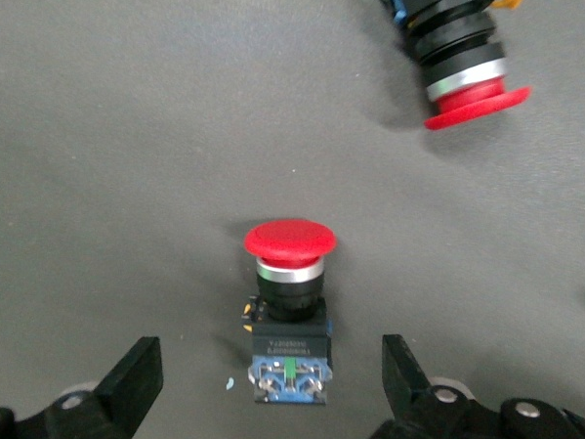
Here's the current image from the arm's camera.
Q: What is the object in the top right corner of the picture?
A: It is a push-button switch with a red mushroom-shaped cap.
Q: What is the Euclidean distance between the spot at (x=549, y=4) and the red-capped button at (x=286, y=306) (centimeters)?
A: 16.6 cm
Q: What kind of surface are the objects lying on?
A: A plain grey surface
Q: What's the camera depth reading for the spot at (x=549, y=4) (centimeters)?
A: 15.3 cm
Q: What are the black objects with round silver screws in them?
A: Gripper fingers
